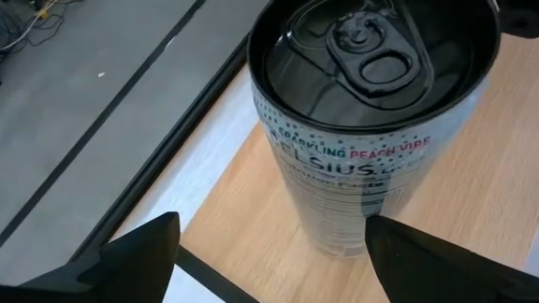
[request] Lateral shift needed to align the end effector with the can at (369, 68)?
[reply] 1.8 centimeters to the right
